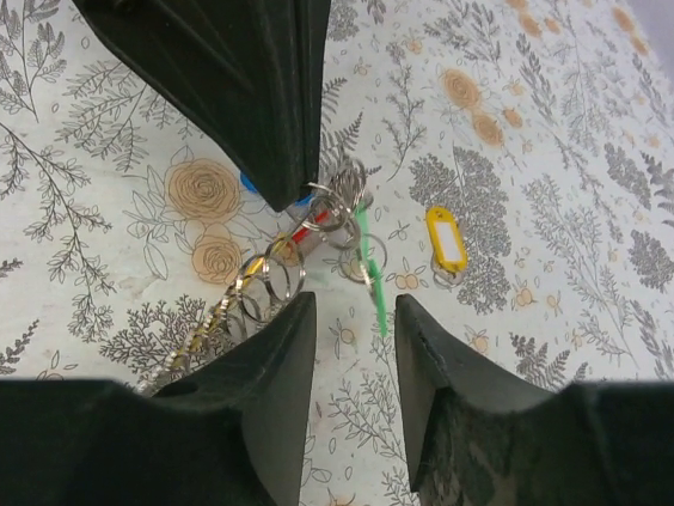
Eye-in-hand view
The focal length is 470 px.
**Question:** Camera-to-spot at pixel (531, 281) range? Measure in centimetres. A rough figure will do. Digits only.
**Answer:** 33

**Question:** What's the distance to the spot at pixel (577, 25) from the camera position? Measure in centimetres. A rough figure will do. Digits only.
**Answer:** 51

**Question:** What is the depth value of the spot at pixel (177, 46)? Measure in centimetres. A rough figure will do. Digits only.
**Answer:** 13

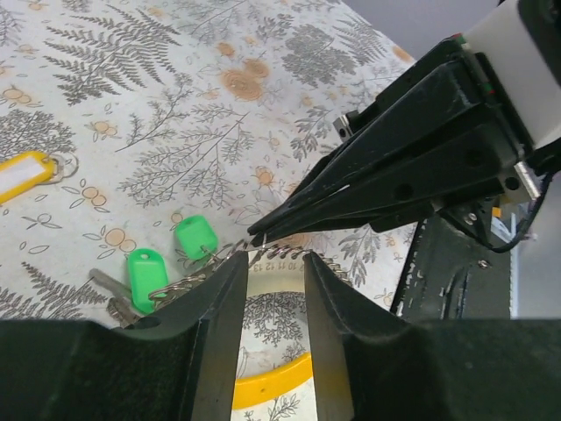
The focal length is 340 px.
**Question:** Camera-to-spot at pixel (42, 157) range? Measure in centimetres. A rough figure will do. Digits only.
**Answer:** 22

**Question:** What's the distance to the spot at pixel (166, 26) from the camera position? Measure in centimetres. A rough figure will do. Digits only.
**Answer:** 35

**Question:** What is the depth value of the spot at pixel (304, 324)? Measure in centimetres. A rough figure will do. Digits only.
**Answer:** 24

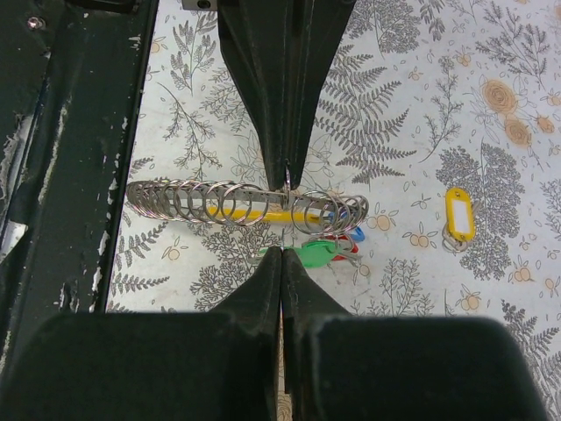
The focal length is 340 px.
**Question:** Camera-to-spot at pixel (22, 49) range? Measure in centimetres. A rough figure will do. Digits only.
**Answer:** 25

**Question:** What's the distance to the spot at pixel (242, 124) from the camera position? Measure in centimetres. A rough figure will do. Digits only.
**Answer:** 27

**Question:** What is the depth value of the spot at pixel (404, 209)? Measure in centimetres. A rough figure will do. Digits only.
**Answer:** 28

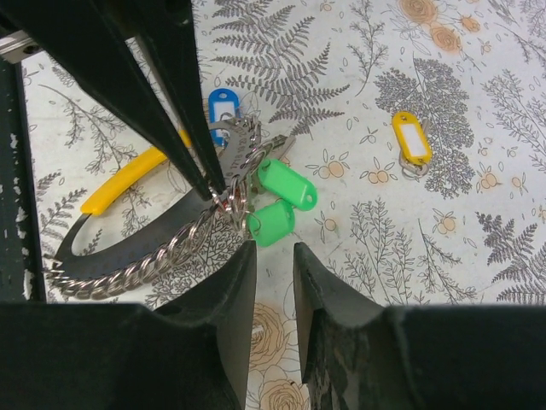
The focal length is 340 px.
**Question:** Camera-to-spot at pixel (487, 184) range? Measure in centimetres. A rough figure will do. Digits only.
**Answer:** 26

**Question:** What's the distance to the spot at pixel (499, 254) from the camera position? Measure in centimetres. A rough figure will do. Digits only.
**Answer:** 25

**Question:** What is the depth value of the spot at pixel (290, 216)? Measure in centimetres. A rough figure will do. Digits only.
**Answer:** 22

